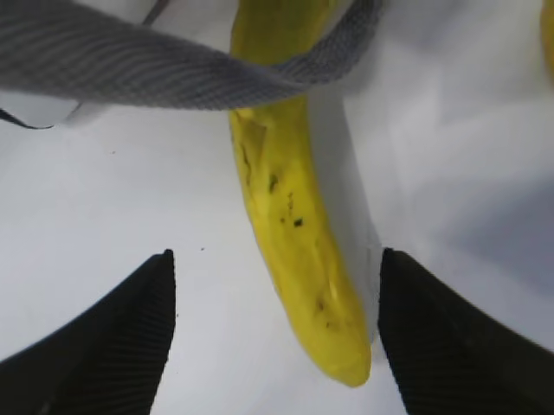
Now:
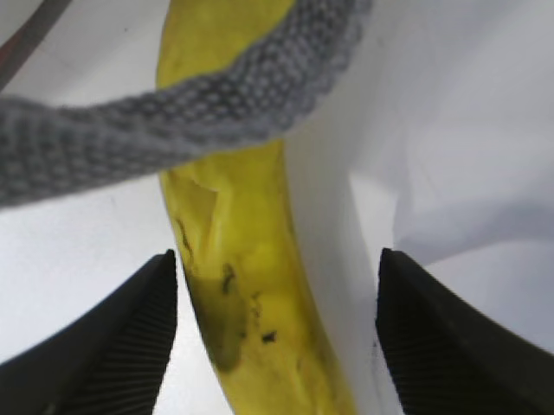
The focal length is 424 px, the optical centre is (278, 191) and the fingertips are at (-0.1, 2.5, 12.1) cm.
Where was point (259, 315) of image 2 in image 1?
[292, 207]
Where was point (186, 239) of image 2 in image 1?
[246, 157]
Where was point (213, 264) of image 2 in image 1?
[264, 173]
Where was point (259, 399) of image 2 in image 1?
[290, 262]
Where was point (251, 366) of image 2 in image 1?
[286, 241]
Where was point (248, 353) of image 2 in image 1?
[284, 233]
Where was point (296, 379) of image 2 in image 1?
[315, 252]
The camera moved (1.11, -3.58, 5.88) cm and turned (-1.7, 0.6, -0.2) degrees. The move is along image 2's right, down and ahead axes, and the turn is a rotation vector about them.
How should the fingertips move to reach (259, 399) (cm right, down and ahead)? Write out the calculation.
Same point in image 1: (290, 262)
Lens distortion: small
Without the rotation = (290, 262) rotated by (1.7, -0.6, 0.2) degrees = (285, 249)
Parallax in y = 249 - 399 = -150 px
Pixels from centre = 249 - 191 = 58 px
Depth = (focal length × move down - pixels from centre × move ahead) / parallax = (424 × (-3.58) - 58 × 5.88) / (-150) = (-1517.92 - 341.04) / (-150) = -1858.96 / (-150) = 12.4 cm
Right of the camera = (x - centre x) × depth / focal length = (259 - 278) × 12.4 / 424 = -0.6 cm
Down from the camera = (y - centre y) × depth / focal length = (399 - 191) × 12.4 / 424 = 6.1 cm
Offset = (right, down, depth) - fingertips = (-0.6, 6.1, 12.4) - (-0.1, 2.5, 12.1) = (-0.5, 3.6, 0.3) cm
Is that point where the fingertips would close? no
